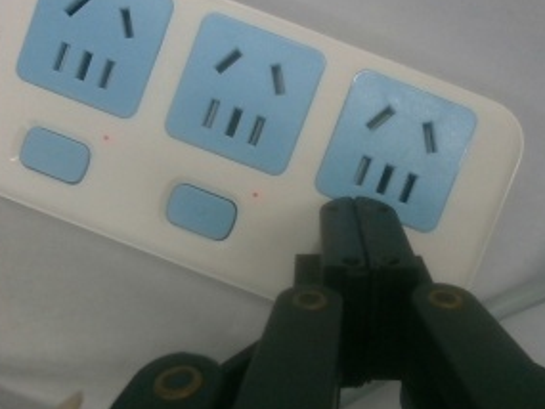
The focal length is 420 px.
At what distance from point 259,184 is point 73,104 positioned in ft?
0.173

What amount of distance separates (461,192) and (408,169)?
1.5cm

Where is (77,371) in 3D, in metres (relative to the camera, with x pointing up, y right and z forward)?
(-0.057, -0.066, 0.148)

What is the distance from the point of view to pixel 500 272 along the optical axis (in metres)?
0.131

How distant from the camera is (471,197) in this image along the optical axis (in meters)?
0.103

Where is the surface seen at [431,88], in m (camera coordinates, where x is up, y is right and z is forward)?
(0.030, 0.041, 0.103)

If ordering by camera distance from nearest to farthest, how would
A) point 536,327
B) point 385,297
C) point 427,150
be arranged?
point 385,297 → point 427,150 → point 536,327

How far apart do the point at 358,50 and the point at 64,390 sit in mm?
145

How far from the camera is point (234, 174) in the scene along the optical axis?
10.9 cm

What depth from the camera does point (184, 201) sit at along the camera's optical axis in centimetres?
11.1

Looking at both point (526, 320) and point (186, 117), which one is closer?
point (186, 117)

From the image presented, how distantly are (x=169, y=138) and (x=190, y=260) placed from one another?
0.032m

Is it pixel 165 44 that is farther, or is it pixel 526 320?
pixel 526 320

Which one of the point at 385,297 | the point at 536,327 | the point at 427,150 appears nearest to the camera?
the point at 385,297

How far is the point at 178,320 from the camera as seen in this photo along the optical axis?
0.143 meters

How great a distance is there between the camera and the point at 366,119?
0.104m

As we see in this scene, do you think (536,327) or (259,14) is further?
(536,327)

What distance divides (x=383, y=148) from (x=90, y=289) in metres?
0.107

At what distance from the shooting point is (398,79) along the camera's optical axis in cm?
10.4

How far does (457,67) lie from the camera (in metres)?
0.129

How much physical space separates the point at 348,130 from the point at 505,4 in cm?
7.5

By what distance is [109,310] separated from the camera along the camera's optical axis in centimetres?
14.5

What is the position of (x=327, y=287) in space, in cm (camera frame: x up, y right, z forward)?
(-1.5, 1.0, 7.4)
